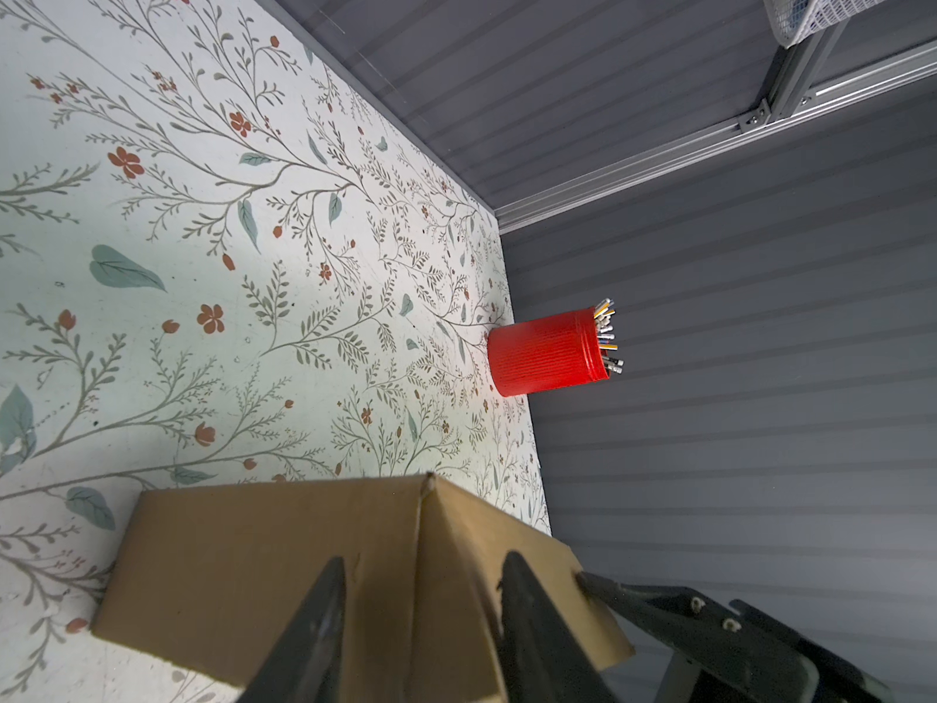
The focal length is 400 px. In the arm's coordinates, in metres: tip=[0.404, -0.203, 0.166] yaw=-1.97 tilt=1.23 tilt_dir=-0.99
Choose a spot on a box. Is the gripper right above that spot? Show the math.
Box: at (235, 560)
Spot straight below the gripper: (418, 580)
Offset right in the picture ≈ 0.000 m
Offset up in the picture ≈ 0.003 m
Picture right, in the arm's axes = (cos(yaw), sin(yaw)) = (cos(-1.97), sin(-1.97)) = (-0.389, -0.921)
Picture up, in the arm's axes = (-sin(yaw), cos(yaw)) = (0.921, -0.389)
Move = offset right × picture right + offset up × picture up = 0.000 × (-0.389, -0.921) + 0.003 × (0.921, -0.389) = (0.003, -0.001) m
New position = tip + move = (0.404, -0.203) + (0.003, -0.001) = (0.407, -0.204) m
Distance to move = √(0.003² + (-0.001)²) = 0.003 m
Lined up (within 0.02 m)? 0.003 < 0.02, so yes
